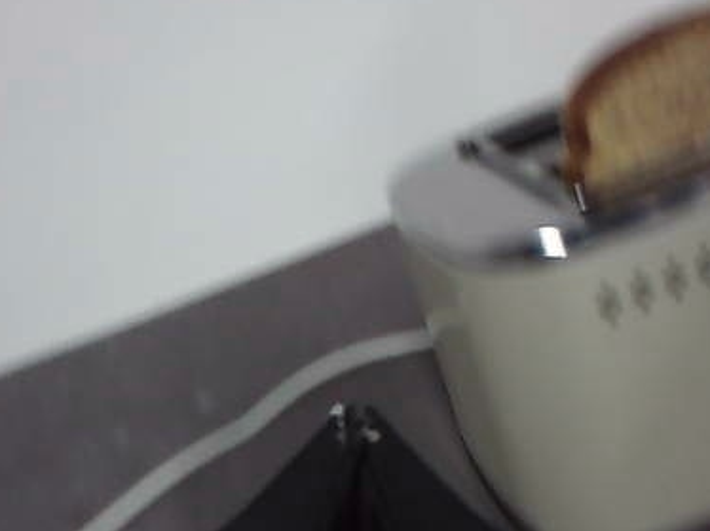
How far off is the toaster at (703, 357) from whoever took this picture, in cm?
Answer:
Looking through the camera, the toaster at (703, 357) is about 33.7 cm away.
Which is farther away in this picture, pixel (420, 122) or pixel (684, 31)?
Answer:
Of pixel (420, 122) and pixel (684, 31), the one with the larger depth is pixel (420, 122).
I'm trying to tell which is farther from the camera, pixel (589, 192) or pixel (333, 469).
Answer:
Depth comparison of pixel (589, 192) and pixel (333, 469): the farther is pixel (589, 192).
what depth is pixel (488, 291) at
Use cm.
Answer:
Pixel (488, 291) appears at a camera distance of 32.6 cm.
How far does pixel (517, 201) lie from the point of view of this shot, in cm?
Answer:
From the lens, pixel (517, 201) is about 34.5 cm away.
